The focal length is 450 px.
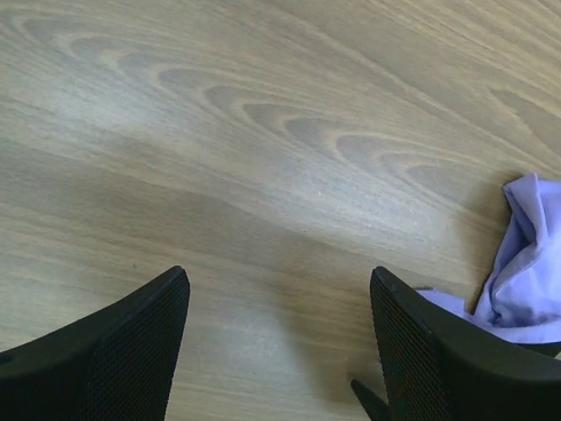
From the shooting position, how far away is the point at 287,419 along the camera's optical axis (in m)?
0.30

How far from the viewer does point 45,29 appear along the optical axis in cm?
22.8

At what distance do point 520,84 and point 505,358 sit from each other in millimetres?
314

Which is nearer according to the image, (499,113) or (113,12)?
(113,12)

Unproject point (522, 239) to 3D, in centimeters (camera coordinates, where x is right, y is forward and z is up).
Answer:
(18.3, 33.0, -2.2)

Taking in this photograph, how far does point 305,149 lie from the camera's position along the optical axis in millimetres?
279

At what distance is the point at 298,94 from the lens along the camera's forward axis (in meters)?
0.27

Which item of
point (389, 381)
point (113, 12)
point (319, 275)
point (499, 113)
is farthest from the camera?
point (499, 113)

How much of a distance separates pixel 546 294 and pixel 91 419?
352 mm

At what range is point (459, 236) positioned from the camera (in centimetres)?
32.5

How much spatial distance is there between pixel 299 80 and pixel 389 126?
0.225ft

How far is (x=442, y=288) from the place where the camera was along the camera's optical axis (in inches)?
12.85

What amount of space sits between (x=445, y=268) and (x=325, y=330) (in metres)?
0.10

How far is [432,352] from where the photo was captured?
0.08 meters

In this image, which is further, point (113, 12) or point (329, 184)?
point (329, 184)

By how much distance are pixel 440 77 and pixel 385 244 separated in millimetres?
120

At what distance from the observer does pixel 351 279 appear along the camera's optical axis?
0.30 metres

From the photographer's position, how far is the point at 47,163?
0.24 meters

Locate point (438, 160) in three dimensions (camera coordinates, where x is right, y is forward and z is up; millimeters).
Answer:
(111, 311, 35)

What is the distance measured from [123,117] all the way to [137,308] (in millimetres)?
165

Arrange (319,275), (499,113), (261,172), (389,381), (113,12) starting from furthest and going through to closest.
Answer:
(499,113) → (319,275) → (261,172) → (113,12) → (389,381)

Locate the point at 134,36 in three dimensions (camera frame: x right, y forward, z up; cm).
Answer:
(-7.8, 24.1, 9.3)

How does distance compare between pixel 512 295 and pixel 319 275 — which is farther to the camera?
pixel 512 295
